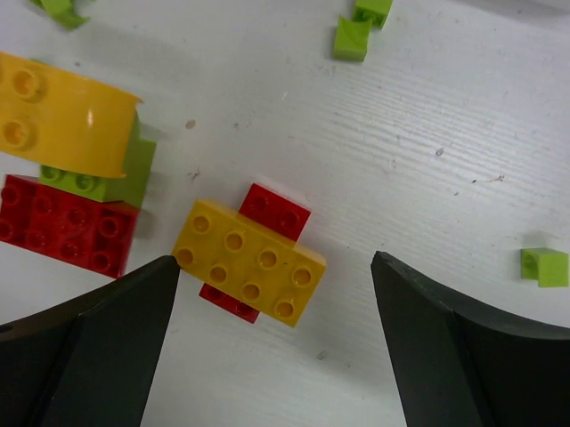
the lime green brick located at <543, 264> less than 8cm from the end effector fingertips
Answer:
no
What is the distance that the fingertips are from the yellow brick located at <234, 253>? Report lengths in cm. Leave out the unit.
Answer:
1.7
